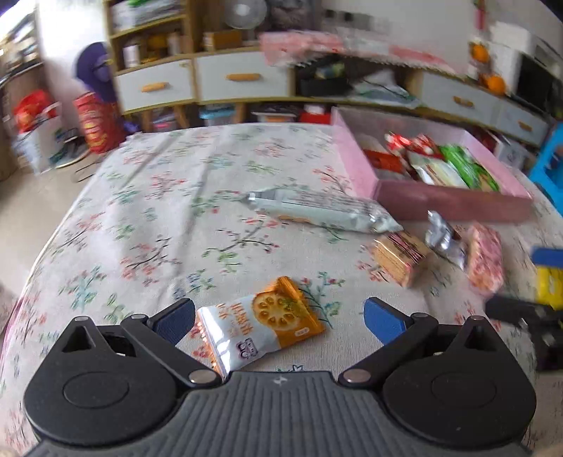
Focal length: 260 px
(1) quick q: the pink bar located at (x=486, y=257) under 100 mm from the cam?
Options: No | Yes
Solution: No
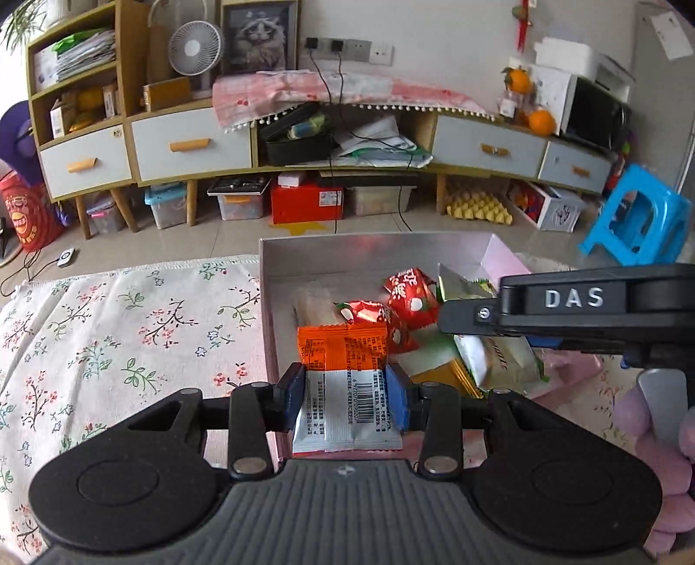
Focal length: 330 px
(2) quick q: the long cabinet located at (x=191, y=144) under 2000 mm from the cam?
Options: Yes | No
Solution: Yes
